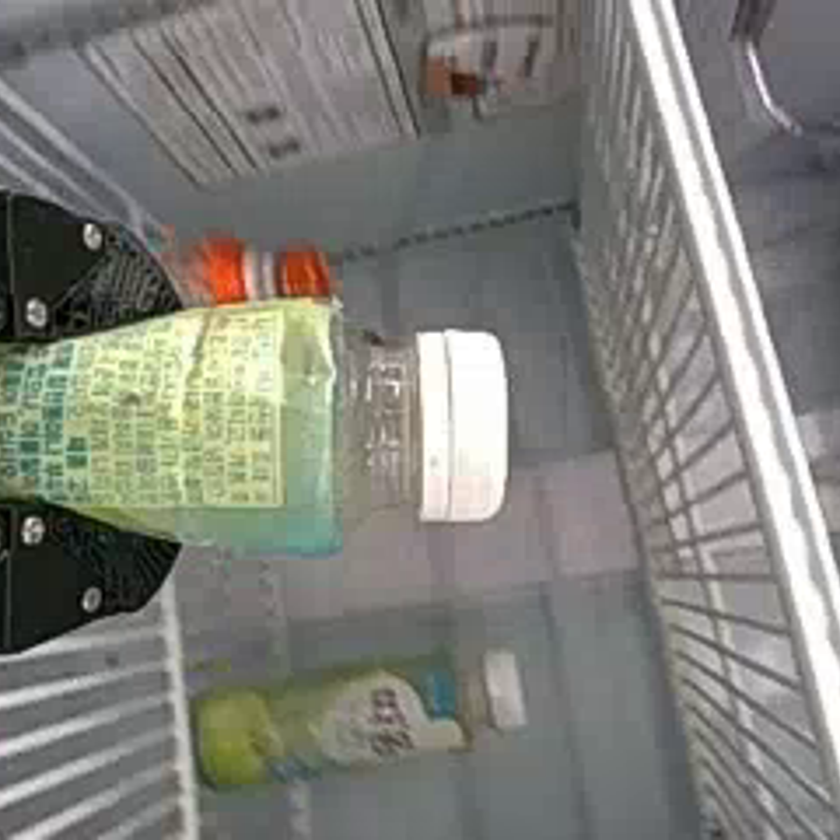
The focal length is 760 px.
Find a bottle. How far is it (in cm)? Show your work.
Position in the image: (379, 712)
Edges: (198, 745), (519, 688)
Span in the image = √((519 - 198)² + (745 - 688)²) = 326 px
Physical span ≈ 17.2 cm
Depth = focal length · physical span / span in the image = 760 · 17.2 / 326 = 40.1 cm
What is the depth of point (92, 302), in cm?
14.7
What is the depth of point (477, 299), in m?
0.604
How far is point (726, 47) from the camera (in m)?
0.427
